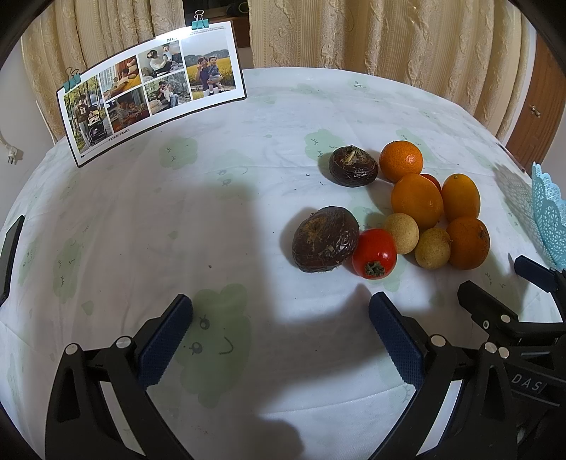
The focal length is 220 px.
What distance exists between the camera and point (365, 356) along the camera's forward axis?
0.313 feet

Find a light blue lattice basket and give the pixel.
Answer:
(550, 219)

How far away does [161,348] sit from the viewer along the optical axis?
0.070 m

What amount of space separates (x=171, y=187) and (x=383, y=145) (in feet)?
0.726

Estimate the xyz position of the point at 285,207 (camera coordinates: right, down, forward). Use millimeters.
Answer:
(3, -19, 155)

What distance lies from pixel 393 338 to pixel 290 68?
441 mm

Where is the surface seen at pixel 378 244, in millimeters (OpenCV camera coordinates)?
(52, 6, 108)

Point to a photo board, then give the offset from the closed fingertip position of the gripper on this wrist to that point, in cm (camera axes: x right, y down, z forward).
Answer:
[152,92], offset (-18.4, -23.8, 9.3)

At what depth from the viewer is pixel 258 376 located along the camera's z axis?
91mm

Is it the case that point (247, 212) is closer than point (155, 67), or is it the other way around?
point (247, 212)

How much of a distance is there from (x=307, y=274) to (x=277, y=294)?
21mm

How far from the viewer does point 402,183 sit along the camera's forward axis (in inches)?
5.16

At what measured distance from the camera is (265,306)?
11.3 cm

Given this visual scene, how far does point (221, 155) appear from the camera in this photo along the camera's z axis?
0.196 m

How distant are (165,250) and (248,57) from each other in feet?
1.880

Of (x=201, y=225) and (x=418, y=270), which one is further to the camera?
(x=201, y=225)

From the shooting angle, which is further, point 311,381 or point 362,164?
point 362,164

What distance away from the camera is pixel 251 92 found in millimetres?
304

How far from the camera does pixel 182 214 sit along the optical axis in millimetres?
153

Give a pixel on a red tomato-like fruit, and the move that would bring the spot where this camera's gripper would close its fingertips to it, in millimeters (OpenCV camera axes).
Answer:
[374,253], offset (49, -24, -24)
